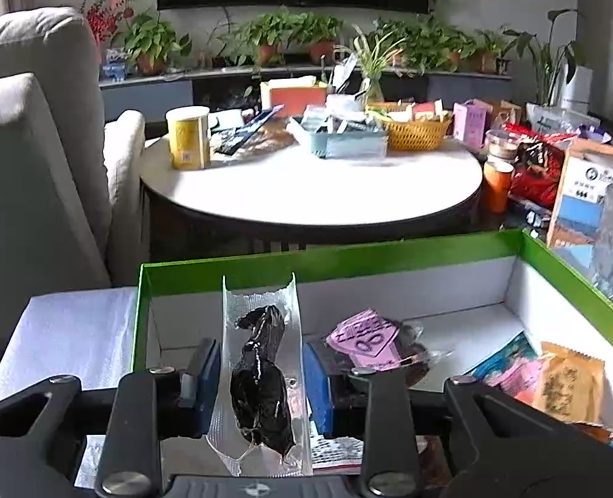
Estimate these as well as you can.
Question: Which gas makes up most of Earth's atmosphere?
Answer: Nitrogen makes up most of Earth's atmosphere.

Question: What's the depth to the tan wrapped biscuit seen at (568, 381)?
Answer: Around 231 mm.

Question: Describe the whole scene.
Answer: In the foreground, a two-fingered gripper holds a see-through packet over an open box with several small packets in it. Behind it is a round, white-topped table with a yellow canister, a blue tray and a woven basket, and a grey padded seat stands to the left. Green plants line a ledge at the back, and assorted boxes and bags are piled on the right.

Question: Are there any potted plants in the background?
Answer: Yes, there are leafy potted plants along the back of the room.

Question: At what distance from the camera does the pink-labelled packet seen at (370, 338) appear?
Answer: Around 255 mm.

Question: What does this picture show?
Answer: A black gripper holds a clear packet with something dark and glossy inside, above an open box of wrapped items in a living room.

